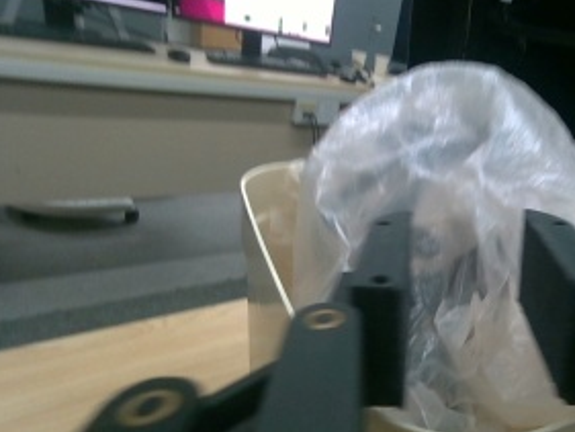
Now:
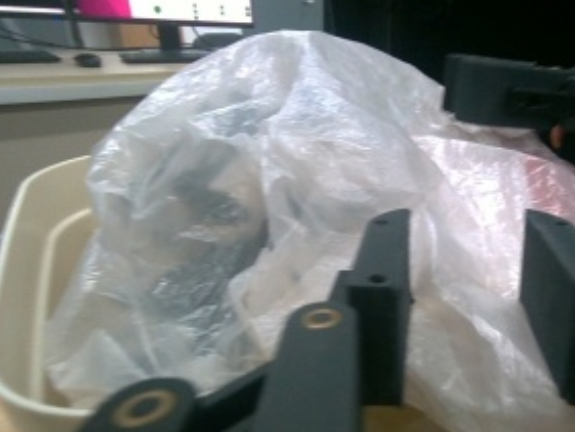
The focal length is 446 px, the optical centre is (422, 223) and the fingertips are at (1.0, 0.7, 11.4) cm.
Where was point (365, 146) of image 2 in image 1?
[571, 192]
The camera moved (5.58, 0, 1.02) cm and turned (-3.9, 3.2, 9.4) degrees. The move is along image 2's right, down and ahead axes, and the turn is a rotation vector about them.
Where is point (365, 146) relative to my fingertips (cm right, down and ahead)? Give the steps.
In image 1: (571, 192)
Lens distortion: small
Corrected for the turn = (571, 192) rotated by (3.9, -3.2, -9.4) degrees = (536, 140)
Parallax in x = 536 - 365 = 171 px
Pixels from centre = 536 - 422 = 114 px
Depth = (focal length * move right - pixels from centre * move ahead) / parallax = (446 * 5.58 - 114 * 1.02) / 171 = (2488.68 - 116.28) / 171 = 2372.4 / 171 = 13.9 cm
Right of the camera = (x - centre x) * depth / focal length = (365 - 422) * 13.9 / 446 = -1.8 cm
Down from the camera = (y - centre y) * depth / focal length = (146 - 223) * 13.9 / 446 = -2.4 cm
Offset = (right, down, depth) - fingertips = (-1.8, -2.4, 13.9) - (1.0, 0.7, 11.4) = (-2.8, -3.1, 2.5) cm
Between the fingers? no
